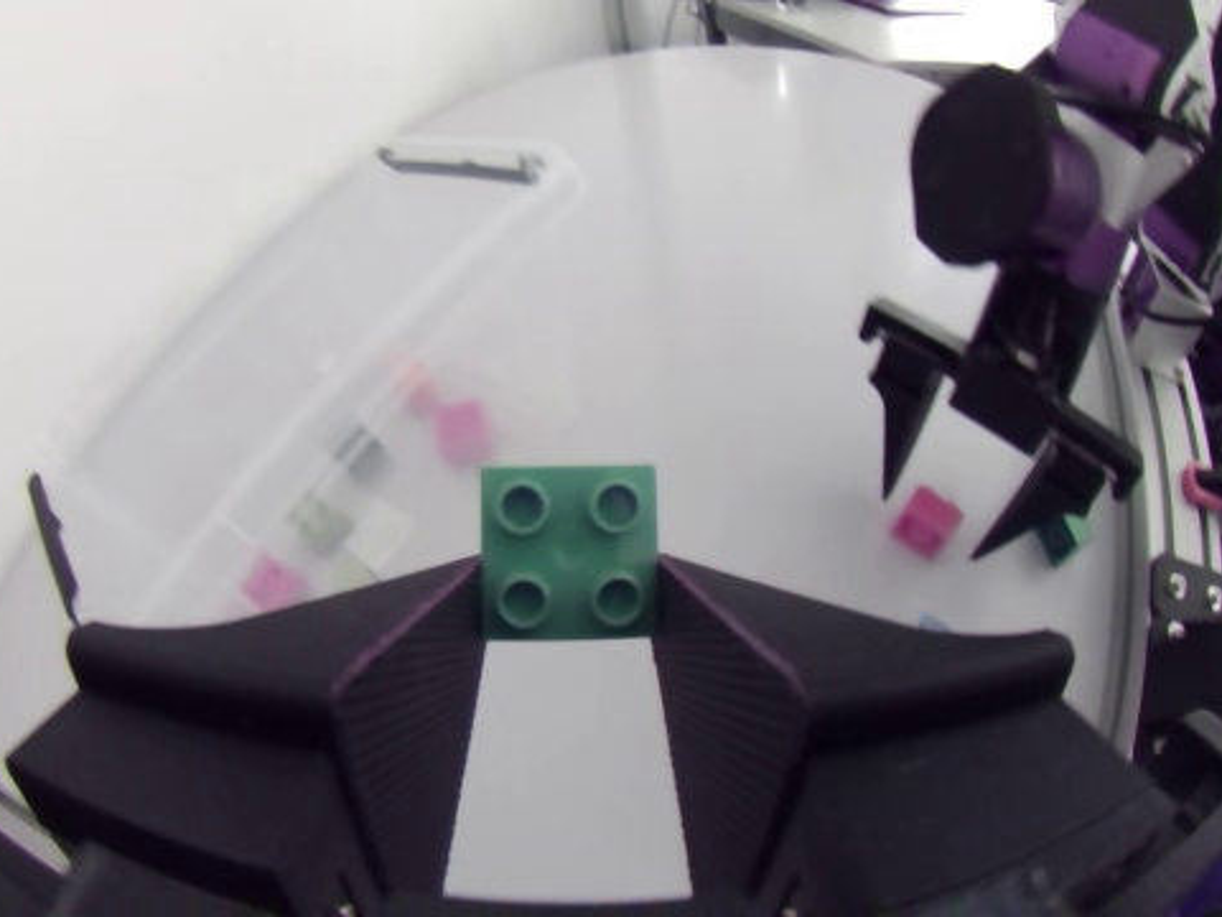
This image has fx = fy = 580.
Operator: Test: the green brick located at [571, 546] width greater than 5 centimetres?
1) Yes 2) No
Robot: 2
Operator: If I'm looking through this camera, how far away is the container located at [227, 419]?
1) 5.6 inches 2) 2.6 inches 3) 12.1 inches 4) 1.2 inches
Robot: 3
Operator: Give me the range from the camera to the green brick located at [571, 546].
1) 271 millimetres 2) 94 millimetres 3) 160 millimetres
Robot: 2
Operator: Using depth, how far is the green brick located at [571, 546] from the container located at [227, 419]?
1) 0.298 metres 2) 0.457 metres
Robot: 1
